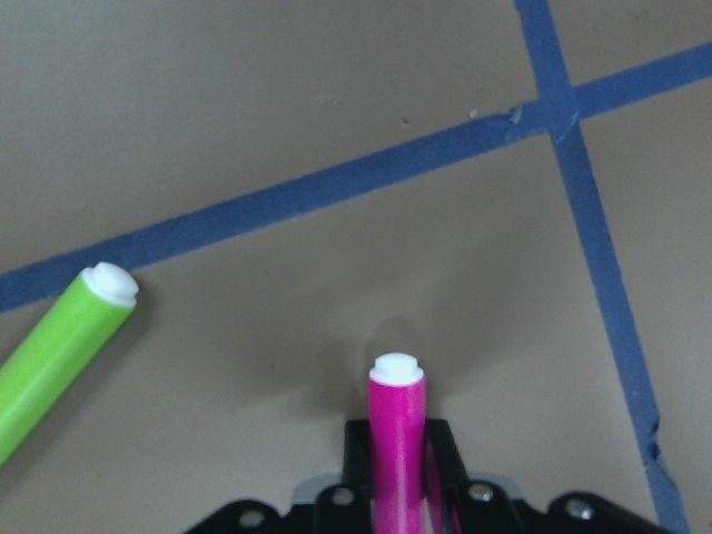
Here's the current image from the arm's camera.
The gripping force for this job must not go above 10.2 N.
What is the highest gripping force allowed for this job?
10.2 N
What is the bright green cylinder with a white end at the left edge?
A marker or pen
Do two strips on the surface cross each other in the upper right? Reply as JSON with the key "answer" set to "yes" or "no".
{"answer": "yes"}
Depth estimate for the pink pen near <397, 446>, please. Report lengths in inches. Roughly is fine. Answer in JSON.
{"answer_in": 6}
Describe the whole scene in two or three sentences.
A black gripper at the bottom of the view is around a pink marker or pen with a white end. A bright green one lies to the left on a plain greyish-brown surface. Strips of blue tape cross on the surface at the upper right.
Is pixel <48, 139> or pixel <688, 233> the nearer one? Answer in JSON.
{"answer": "pixel <48, 139>"}
Give the 3D distance separating pixel <688, 233> and the pink pen near <397, 446>. Report lengths in inches. Roughly is fine. Answer in JSON.
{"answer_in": 4}
